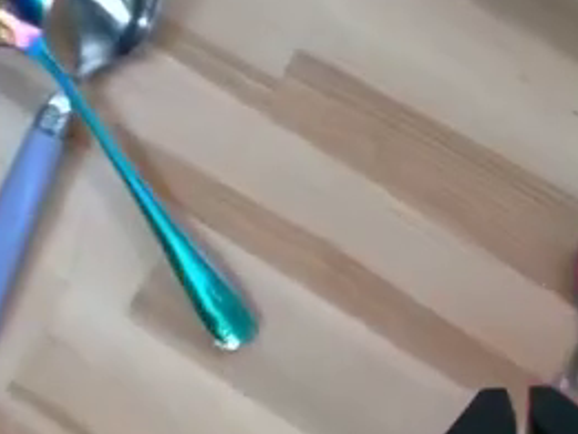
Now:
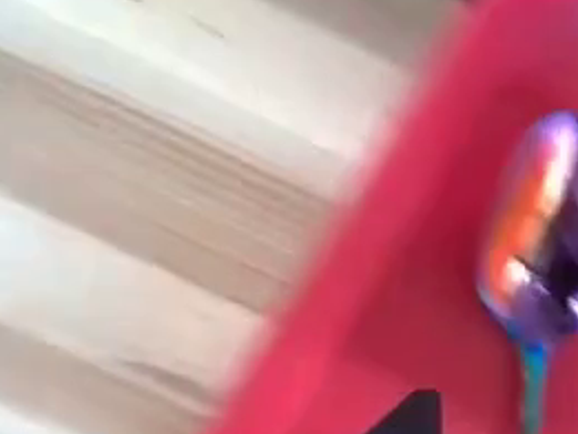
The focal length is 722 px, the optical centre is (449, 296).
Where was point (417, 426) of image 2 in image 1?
on the gripper
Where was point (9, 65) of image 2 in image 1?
[497, 157]
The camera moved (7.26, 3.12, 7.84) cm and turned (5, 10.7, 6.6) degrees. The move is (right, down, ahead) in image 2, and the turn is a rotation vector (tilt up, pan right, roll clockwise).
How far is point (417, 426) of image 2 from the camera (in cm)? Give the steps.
Match in image 1: it moves with the camera, so can't triangulate
Estimated depth: about 8.9 cm
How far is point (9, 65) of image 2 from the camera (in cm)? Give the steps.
Match in image 1: (497, 157)
Lens distortion: small
With the camera's turn undone = (497, 157) rotated by (-5, -10.7, -6.6) degrees = (349, 224)
Disparity in x = 349 - 9 = 340 px
Pixels from centre = 349 - 449 = -100 px
Depth = (focal length * move right - pixels from centre * move ahead) / disparity = (722 * 7.26 - (-100) * 7.84) / 340 = (5241.72 - (-784)) / 340 = 6025.72 / 340 = 17.7 cm
